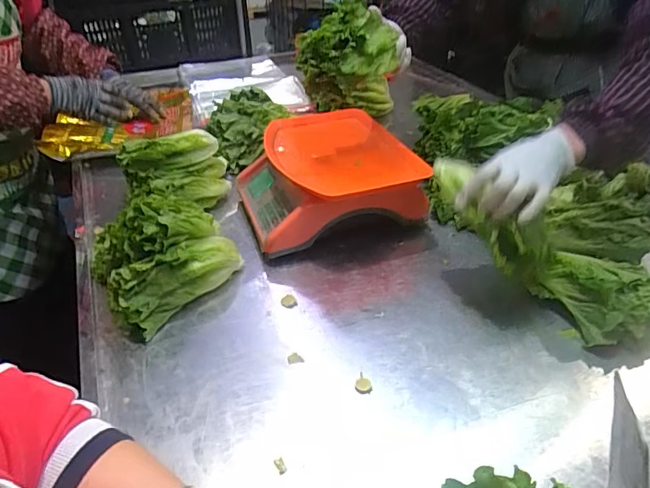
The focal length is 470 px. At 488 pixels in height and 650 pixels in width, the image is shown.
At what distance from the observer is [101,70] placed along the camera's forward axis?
1187 mm

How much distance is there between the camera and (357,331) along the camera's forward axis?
2.141 ft

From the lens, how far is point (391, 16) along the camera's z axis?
2.870 ft

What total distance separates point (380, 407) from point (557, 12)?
776 millimetres

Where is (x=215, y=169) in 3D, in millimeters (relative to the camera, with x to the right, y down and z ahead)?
(-213, -145, 917)

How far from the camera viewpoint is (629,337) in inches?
23.74

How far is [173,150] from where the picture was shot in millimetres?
876

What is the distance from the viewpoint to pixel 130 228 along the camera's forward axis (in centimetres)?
63.6

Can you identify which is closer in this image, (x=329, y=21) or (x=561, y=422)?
(x=561, y=422)

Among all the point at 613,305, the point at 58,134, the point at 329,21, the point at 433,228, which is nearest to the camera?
the point at 613,305

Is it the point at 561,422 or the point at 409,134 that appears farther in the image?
the point at 409,134

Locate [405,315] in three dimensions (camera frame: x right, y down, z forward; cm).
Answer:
(11.5, 10.2, 67.5)

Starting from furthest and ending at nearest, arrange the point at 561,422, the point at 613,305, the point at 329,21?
the point at 329,21 > the point at 613,305 > the point at 561,422

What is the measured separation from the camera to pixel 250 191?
0.90 m

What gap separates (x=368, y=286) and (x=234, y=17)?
1.25m

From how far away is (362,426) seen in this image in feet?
1.75

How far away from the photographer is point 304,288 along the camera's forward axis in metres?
0.73

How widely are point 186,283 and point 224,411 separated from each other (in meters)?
0.20

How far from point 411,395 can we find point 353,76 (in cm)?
45.3

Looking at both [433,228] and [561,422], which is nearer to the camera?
[561,422]

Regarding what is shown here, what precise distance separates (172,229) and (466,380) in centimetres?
43.4

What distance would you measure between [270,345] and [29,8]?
1016 mm

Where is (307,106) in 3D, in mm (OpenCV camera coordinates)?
(-47, -367, 1267)
